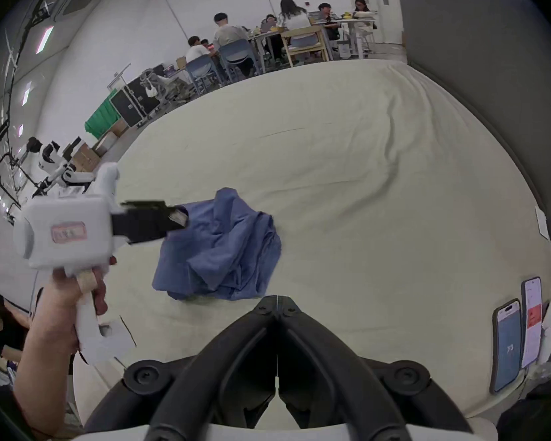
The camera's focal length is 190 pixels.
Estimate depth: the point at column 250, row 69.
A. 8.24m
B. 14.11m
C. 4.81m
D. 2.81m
D. 2.81m
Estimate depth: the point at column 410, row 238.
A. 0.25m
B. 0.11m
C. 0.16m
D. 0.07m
A. 0.25m
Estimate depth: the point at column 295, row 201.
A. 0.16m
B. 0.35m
B. 0.35m
